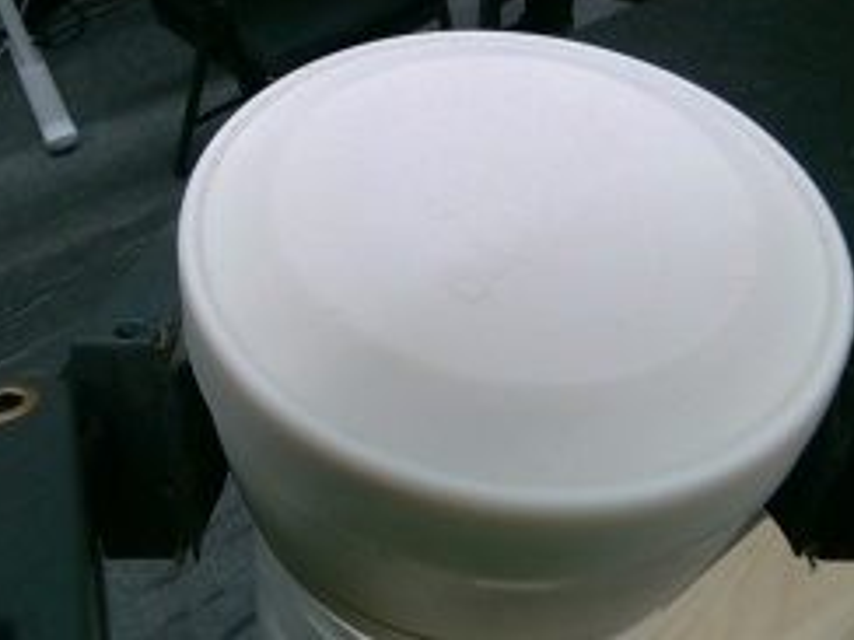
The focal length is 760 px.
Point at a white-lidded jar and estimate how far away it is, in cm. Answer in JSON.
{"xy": [516, 278], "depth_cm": 6.8}
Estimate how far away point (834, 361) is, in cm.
6.4
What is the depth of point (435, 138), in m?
0.080
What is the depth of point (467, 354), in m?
0.063
